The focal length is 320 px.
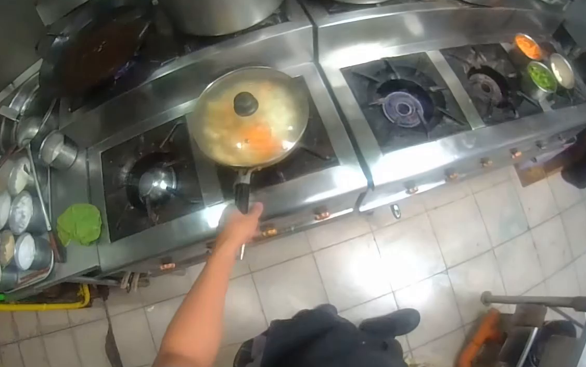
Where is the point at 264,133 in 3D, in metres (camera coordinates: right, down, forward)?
(-0.066, -0.120, 0.765)

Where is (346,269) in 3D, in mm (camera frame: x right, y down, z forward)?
(254, 398, 1449)

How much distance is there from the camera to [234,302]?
1422 mm

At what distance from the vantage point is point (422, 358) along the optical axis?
4.226ft

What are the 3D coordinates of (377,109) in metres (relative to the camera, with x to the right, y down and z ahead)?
(0.242, -0.220, 0.893)

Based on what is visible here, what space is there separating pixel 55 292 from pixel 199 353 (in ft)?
4.06

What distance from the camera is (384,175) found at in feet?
2.66

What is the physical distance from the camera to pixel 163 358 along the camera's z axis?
36.1cm

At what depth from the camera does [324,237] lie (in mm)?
1474

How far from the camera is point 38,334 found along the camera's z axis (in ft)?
4.47

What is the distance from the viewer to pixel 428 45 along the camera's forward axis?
0.95 meters

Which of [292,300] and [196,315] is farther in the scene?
[292,300]

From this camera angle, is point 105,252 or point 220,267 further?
point 105,252

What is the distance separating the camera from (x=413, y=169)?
0.83 meters

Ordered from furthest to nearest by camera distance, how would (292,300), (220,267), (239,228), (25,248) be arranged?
1. (292,300)
2. (25,248)
3. (239,228)
4. (220,267)

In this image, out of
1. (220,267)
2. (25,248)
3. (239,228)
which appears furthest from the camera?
(25,248)

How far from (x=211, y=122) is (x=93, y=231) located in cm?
44.4

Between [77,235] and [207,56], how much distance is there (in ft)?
2.12

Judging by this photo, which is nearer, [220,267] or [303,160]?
[220,267]

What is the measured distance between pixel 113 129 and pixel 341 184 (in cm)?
71.8

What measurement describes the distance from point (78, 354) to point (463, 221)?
225.7 centimetres

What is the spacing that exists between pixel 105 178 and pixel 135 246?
244 millimetres

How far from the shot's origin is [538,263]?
4.480ft
